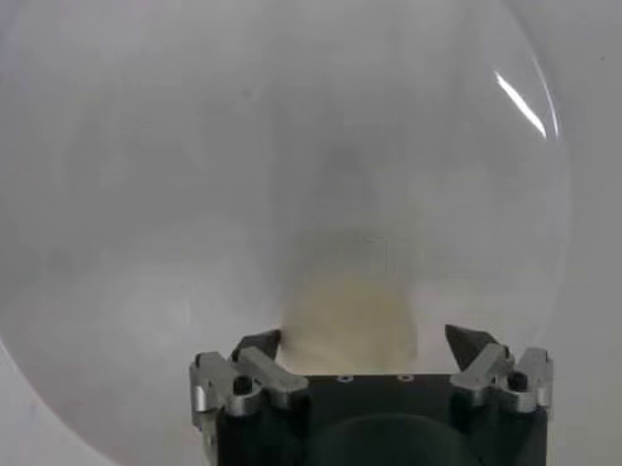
Compute the depth of the spot at pixel x=336, y=210 in camera coordinates.

about 23.6 cm

The spot at pixel x=336, y=210 and the spot at pixel x=160, y=375: distance?

about 12.9 cm

Need depth of the spot at pixel x=303, y=133 from the camera.

about 22.9 cm

What distance is the spot at pixel x=160, y=375 from the camera at?

about 22.6 cm

Estimate the distance between the camera and the spot at pixel x=228, y=95.

about 22.0 cm

Quick one: depth of the spot at pixel x=134, y=364?

about 22.4 cm

Quick one: depth of the spot at pixel x=425, y=95?

about 23.9 cm

From where this photo was taken, how far away is the spot at pixel x=50, y=231?

about 21.1 cm

